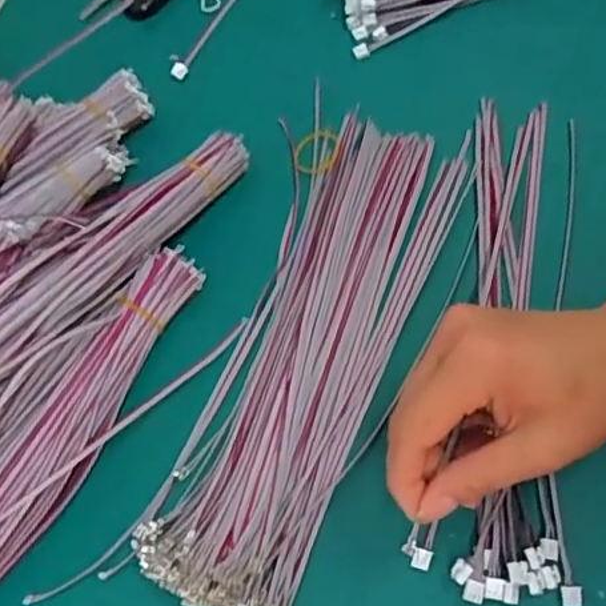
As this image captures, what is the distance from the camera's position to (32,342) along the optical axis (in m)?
0.404

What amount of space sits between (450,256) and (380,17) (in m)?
0.191

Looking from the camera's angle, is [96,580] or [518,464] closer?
[518,464]

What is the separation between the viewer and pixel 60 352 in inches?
16.16

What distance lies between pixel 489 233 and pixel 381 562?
0.643ft

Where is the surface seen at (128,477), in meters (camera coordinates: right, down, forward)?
(-0.092, 0.093, 0.411)

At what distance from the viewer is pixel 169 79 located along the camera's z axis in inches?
21.14

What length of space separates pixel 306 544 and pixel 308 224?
0.621 ft

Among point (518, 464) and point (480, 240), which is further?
point (480, 240)

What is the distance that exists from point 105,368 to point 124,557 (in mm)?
99

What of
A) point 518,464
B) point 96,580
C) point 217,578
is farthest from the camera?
point 96,580

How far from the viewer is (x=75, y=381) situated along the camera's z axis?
415 mm

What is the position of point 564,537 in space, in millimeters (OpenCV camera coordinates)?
(128, 115, 355)

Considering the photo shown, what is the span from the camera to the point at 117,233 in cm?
43.7

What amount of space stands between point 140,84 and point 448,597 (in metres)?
0.387

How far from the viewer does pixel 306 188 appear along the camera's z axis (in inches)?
18.59

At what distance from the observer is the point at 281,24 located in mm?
544

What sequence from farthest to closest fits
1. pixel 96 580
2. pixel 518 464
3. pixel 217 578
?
pixel 96 580 > pixel 217 578 > pixel 518 464

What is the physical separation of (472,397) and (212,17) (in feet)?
1.298

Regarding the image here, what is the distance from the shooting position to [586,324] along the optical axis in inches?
12.00

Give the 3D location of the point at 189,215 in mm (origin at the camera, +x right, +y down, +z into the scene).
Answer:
(-67, -54, 465)

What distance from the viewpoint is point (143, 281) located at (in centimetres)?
44.3
